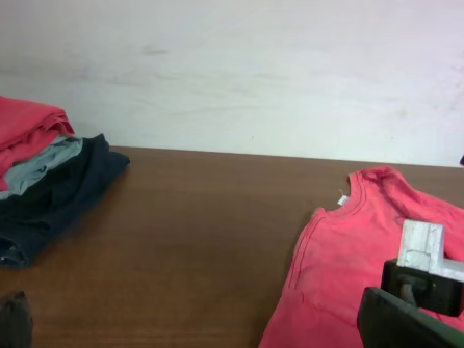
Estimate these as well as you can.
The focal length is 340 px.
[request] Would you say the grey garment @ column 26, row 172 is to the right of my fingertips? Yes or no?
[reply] no
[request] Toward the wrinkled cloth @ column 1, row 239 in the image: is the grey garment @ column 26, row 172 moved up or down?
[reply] down
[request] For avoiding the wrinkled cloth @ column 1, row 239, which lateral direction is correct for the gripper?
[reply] right
